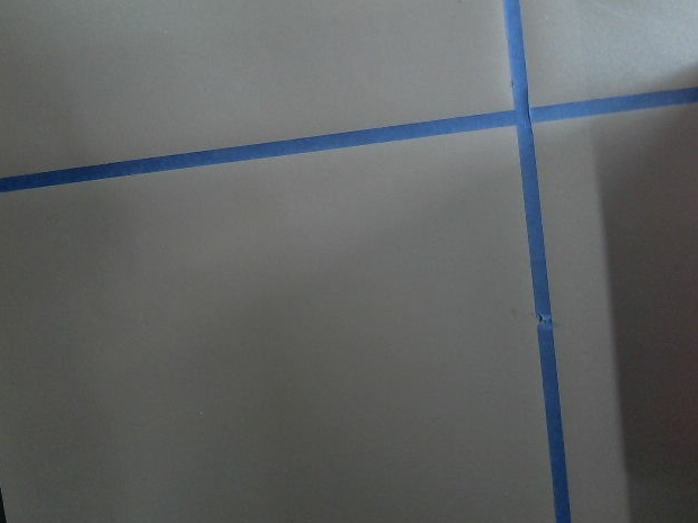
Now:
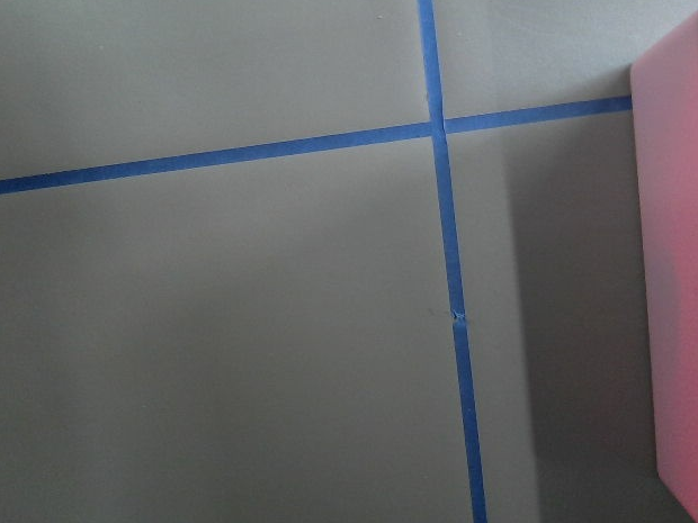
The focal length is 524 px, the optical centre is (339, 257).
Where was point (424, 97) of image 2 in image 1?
[509, 84]
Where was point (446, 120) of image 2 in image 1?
[532, 109]
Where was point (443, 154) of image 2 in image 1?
[528, 144]
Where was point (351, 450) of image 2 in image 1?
[425, 463]
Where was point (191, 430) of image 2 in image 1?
[252, 439]
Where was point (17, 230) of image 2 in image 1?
[71, 223]
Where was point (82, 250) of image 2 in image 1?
[140, 245]
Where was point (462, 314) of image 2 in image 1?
[548, 316]
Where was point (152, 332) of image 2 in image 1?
[212, 333]
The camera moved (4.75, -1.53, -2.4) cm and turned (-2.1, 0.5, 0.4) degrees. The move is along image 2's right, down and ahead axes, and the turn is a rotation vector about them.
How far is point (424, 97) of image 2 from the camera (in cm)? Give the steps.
Match in image 1: (509, 84)
Lens distortion: small
With the camera's turn undone = (509, 84) rotated by (2.1, -0.5, -0.4) degrees = (505, 62)
Shift in x = 505 − 424 = 81 px
Pixels from centre = 505 − 339 = 166 px
Depth = (focal length × move right − pixels from centre × move ahead) / shift = (524 × 4.75 − 166 × (-2.4)) / 81 = (2489 − (-398.4)) / 81 = 2887.4 / 81 = 35.6 cm
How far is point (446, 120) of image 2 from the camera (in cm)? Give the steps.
Match in image 1: (532, 109)
Lens distortion: small
With the camera's turn undone = (532, 109) rotated by (2.1, -0.5, -0.4) degrees = (528, 87)
Shift in x = 528 − 446 = 82 px
Pixels from centre = 528 − 339 = 189 px
Depth = (focal length × move right − pixels from centre × move ahead) / shift = (524 × 4.75 − 189 × (-2.4)) / 82 = (2489 − (-453.6)) / 82 = 2942.6 / 82 = 35.9 cm
